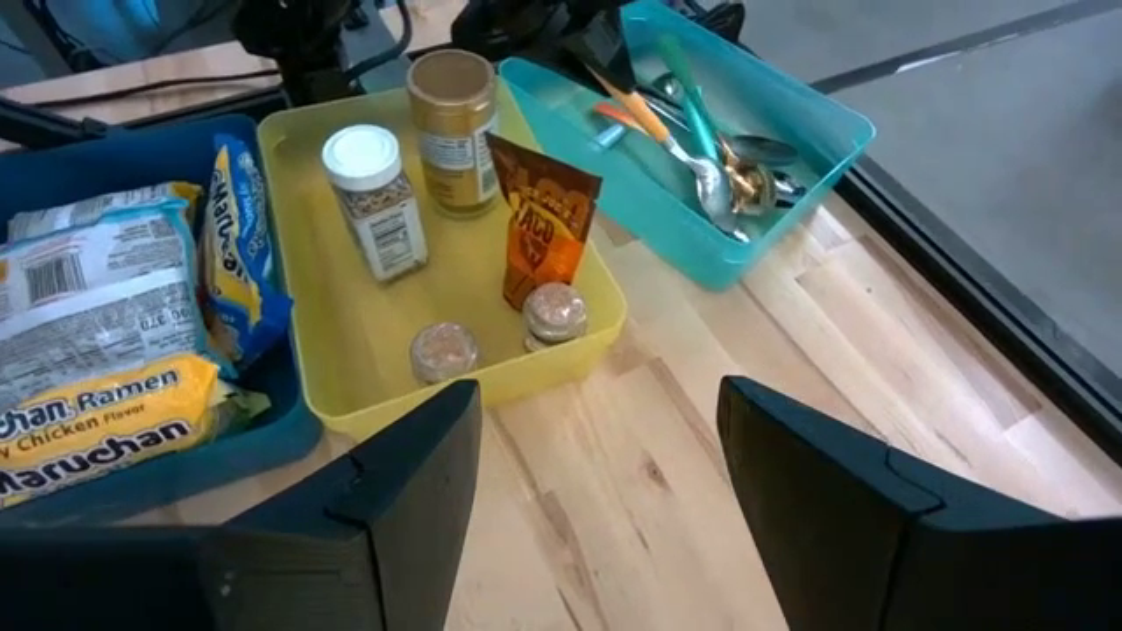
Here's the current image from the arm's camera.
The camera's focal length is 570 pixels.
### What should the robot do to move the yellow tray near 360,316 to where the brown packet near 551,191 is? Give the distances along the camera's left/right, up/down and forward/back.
right 13.5 centimeters / up 7.3 centimeters / back 6.8 centimeters

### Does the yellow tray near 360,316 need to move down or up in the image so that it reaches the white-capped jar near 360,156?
up

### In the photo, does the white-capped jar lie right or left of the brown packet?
left

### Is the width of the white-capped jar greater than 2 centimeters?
yes

